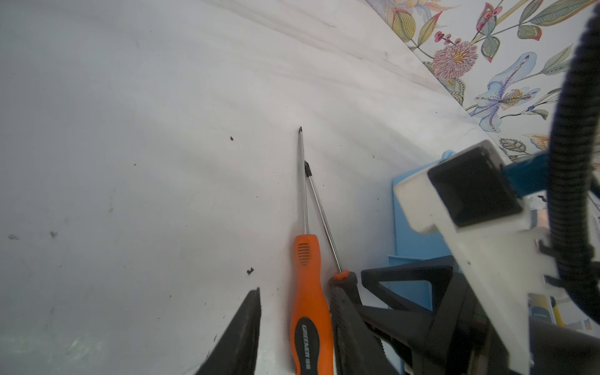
Does the orange-handled screwdriver @ (x=308, y=292) appear deeper in the image than point (x=538, y=267)? Return a boolean.
true
Does point (x=300, y=21) appear deeper in the image than point (x=484, y=151)? Return a boolean.
true
Does point (x=288, y=62) appear deeper in the image than point (x=208, y=14)? Return a boolean.
true
Does point (x=377, y=179) appear deeper in the image than point (x=339, y=183)? Return a boolean.
true
